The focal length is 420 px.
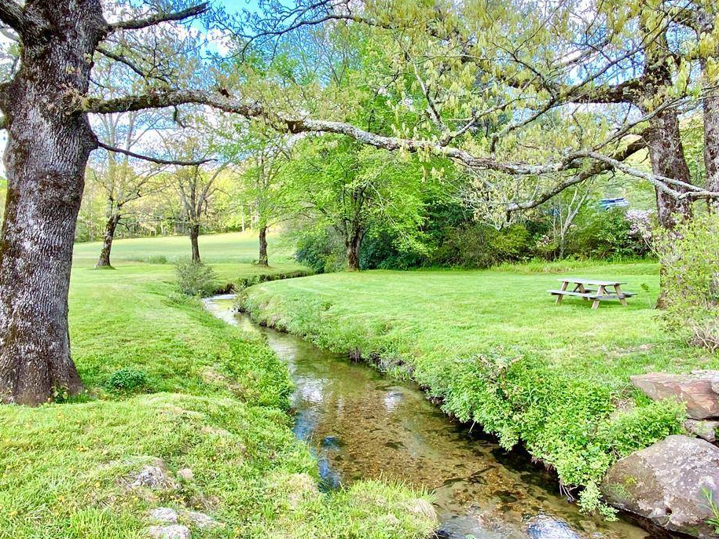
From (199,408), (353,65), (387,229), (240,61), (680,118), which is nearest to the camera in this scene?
(199,408)

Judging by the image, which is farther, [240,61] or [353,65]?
[353,65]

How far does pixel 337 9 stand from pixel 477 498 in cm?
779

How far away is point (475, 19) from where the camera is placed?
4.38 meters

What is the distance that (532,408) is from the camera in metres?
6.37

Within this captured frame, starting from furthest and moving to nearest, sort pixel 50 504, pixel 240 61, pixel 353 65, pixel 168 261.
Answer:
1. pixel 168 261
2. pixel 353 65
3. pixel 240 61
4. pixel 50 504

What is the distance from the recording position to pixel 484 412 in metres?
6.78

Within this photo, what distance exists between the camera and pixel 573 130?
17.7ft

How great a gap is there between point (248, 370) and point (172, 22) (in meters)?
6.33

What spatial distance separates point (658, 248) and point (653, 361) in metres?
2.14

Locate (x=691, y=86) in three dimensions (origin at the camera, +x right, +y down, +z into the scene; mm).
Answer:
(2942, -1630, 3765)

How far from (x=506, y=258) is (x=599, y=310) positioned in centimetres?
1660

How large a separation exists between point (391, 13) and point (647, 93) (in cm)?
401

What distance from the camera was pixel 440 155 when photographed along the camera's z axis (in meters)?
5.04

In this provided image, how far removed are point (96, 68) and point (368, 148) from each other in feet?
44.6

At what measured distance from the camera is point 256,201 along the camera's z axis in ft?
94.1

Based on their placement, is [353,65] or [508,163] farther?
[353,65]

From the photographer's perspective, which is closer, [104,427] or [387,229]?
[104,427]

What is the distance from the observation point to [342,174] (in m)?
23.9

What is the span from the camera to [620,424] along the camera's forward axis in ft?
17.8

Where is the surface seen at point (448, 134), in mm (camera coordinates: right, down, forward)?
(962, -1463, 4589)

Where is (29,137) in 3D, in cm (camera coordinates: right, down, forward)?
(-403, -162, 513)

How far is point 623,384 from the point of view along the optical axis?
620 cm
